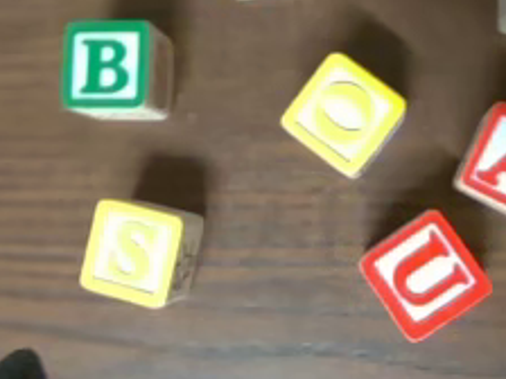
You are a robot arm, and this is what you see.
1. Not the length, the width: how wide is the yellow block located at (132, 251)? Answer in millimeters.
30 millimeters or so.
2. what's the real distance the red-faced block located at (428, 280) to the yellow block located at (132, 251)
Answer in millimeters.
Estimated: 94 millimeters.
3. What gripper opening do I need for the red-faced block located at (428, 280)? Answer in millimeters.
Maybe 30 millimeters.
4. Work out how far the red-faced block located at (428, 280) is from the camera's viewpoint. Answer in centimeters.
The camera is 22.2 centimeters from the red-faced block located at (428, 280).
